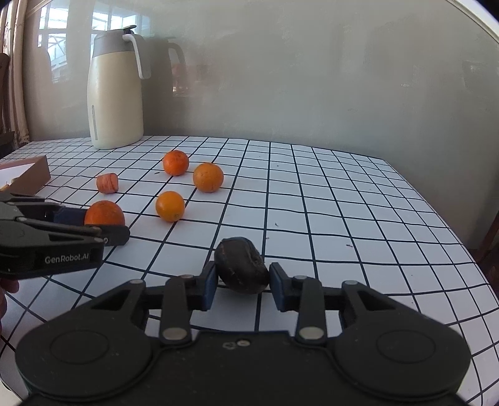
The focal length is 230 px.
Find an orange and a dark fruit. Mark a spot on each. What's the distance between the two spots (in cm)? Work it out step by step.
Orange: pixel (170, 205), depth: about 23.1 cm
Dark fruit: pixel (239, 264), depth: about 13.0 cm
Difference in the image plane: about 8.1 cm
Depth difference = 23.1 - 13.0 = 10.1 cm
Distance = sqrt(difference in the image plane^2 + depth difference^2) = sqrt(8.1^2 + 10.1^2) = 12.9 cm
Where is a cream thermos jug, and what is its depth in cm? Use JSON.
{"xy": [120, 62], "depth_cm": 36.2}
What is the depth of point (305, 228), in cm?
24.9
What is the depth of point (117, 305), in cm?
7.4
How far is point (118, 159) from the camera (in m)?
0.40
